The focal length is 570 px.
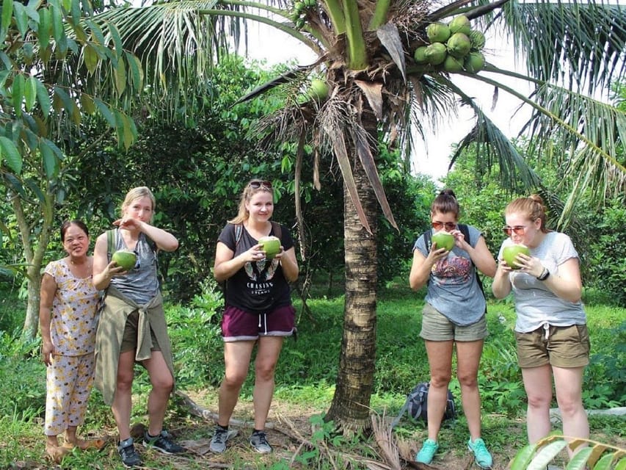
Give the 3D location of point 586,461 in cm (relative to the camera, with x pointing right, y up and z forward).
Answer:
(52, -43, 108)

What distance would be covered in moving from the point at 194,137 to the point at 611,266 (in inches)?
337

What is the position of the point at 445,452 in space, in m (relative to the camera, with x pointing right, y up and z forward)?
(0.85, -1.40, 3.66)

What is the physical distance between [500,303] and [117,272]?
11.1 meters

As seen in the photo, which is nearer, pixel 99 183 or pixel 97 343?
pixel 97 343

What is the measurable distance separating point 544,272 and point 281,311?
60.9 inches

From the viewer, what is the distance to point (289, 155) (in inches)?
256

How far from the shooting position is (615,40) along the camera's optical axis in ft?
16.7

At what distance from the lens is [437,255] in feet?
10.6

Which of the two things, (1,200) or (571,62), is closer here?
(571,62)

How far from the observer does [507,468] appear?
134 inches

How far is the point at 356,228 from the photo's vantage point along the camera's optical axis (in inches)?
146

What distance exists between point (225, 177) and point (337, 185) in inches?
58.3

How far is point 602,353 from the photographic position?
5352mm

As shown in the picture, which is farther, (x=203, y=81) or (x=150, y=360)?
(x=203, y=81)

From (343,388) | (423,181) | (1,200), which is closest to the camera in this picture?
(343,388)

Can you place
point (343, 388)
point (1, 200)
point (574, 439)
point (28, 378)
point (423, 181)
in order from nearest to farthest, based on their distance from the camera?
point (574, 439), point (343, 388), point (28, 378), point (1, 200), point (423, 181)

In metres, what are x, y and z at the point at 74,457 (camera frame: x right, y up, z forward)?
(-1.44, -1.34, 3.44)

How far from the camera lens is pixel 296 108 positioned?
3.74 m

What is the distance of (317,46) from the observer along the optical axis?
4117mm

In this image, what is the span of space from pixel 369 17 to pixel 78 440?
3.35 m

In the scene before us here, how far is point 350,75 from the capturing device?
3.69m

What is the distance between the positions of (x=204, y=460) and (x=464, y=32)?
125 inches
